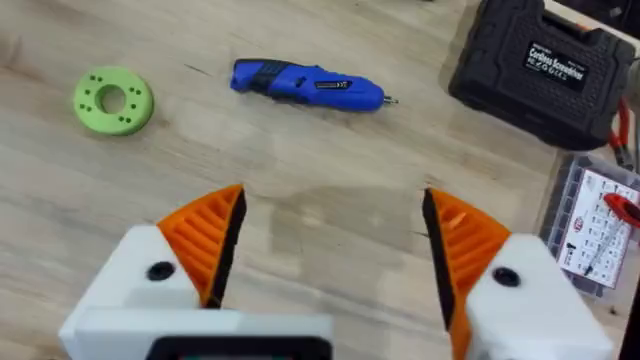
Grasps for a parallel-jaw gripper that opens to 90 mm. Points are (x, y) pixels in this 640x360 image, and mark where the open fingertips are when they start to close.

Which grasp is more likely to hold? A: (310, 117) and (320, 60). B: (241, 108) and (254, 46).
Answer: A

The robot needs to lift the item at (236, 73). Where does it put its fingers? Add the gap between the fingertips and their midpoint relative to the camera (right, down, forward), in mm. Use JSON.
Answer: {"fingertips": [[303, 112], [313, 61]], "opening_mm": 74, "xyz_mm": [-21, -122, 502]}

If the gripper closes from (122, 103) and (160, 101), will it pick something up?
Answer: Yes

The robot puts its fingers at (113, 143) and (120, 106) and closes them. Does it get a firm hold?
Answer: Yes

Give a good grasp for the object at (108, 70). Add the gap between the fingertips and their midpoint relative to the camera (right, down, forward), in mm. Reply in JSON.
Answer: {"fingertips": [[118, 102], [141, 69]], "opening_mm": 53, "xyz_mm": [-256, -118, 481]}

